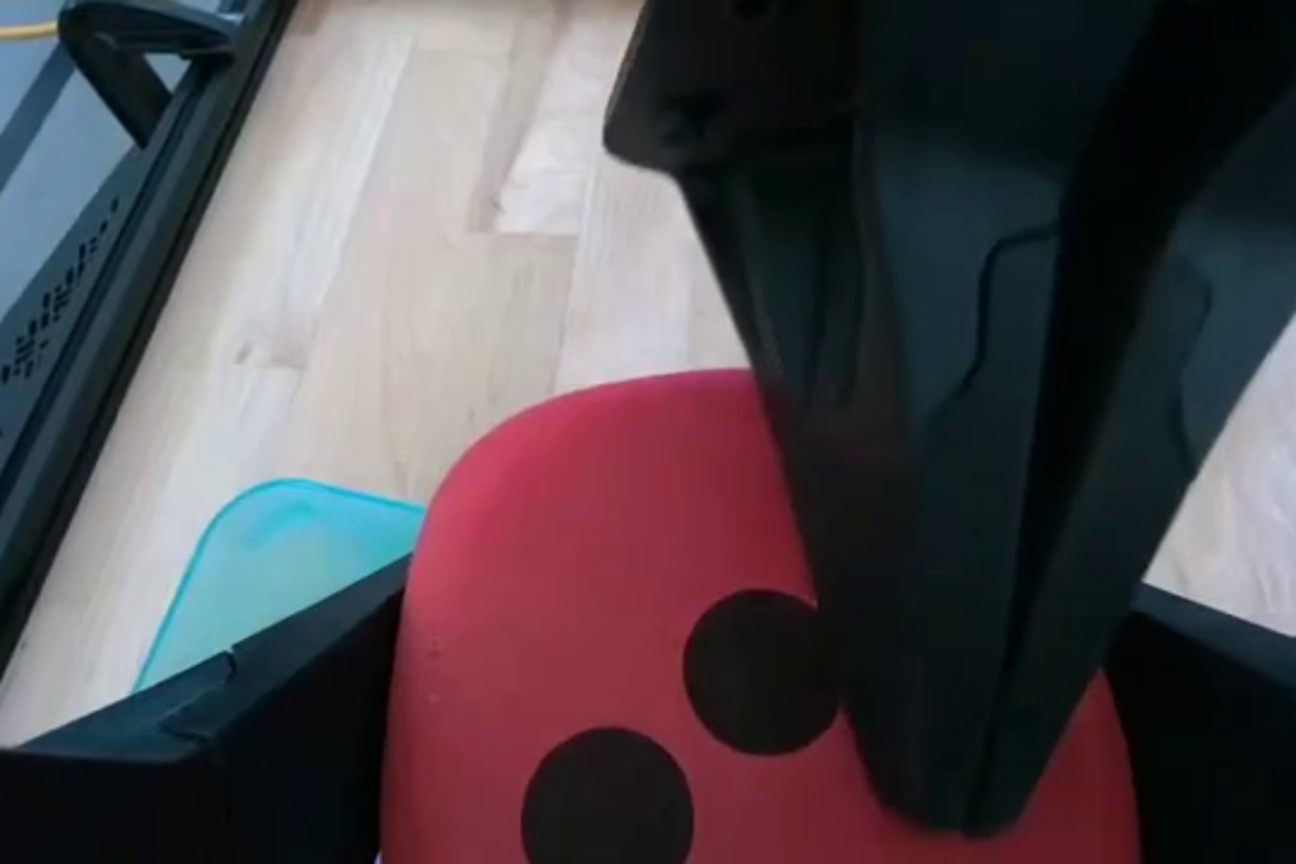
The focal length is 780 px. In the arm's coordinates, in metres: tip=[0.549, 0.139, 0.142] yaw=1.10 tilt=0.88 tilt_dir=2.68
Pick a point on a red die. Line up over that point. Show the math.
Red die: pixel (606, 577)
Going straight down, the gripper lands at: (732, 576)
Error right in the picture ≈ -0.016 m
Error up in the picture ≈ -0.011 m
Picture right, in the arm's axes = (cos(yaw), sin(yaw)) = (cos(1.10), sin(1.10)) = (0.454, 0.891)
Picture up, in the arm's axes = (-sin(yaw), cos(yaw)) = (-0.891, 0.454)
Move = error right · picture right + error up · picture up = -0.016 · (0.454, 0.891) + (-0.011) · (-0.891, 0.454) = (0.003, -0.019) m
Target = tip + move = (0.549, 0.139) + (0.003, -0.019) = (0.552, 0.120) m
Length of the move = √(0.003² + (-0.019)²) = 0.019 m
Lined up to begin with (within 0.02 m)? 0.019 < 0.02, so yes
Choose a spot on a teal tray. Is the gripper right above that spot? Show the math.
Teal tray: pixel (270, 565)
Going straight down, the gripper lands at: (732, 576)
Error right in the picture ≈ -0.137 m
Error up in the picture ≈ 0.051 m
Picture right, in the arm's axes = (cos(yaw), sin(yaw)) = (cos(1.10), sin(1.10)) = (0.454, 0.891)
Picture up, in the arm's axes = (-sin(yaw), cos(yaw)) = (-0.891, 0.454)
Move = error right · picture right + error up · picture up = -0.137 · (0.454, 0.891) + 0.051 · (-0.891, 0.454) = (-0.108, -0.099) m
Target = tip + move = (0.549, 0.139) + (-0.108, -0.099) = (0.441, 0.040) m
Length of the move = √((-0.108)² + (-0.099)²) = 0.147 m
Lined up (within 0.02 m)? 0.147 ≥ 0.02, so no
